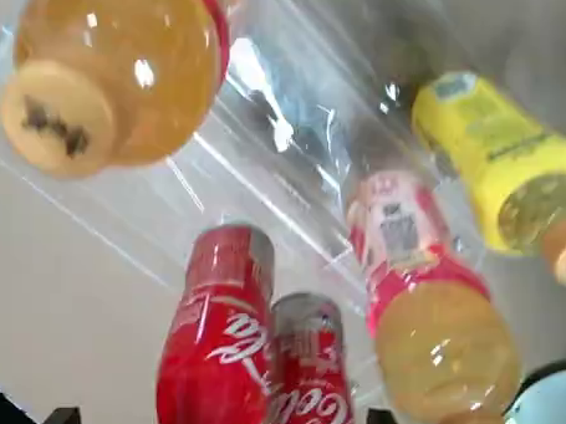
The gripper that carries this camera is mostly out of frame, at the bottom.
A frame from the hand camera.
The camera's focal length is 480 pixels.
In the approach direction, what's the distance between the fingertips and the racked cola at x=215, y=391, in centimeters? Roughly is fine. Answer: 4 centimeters
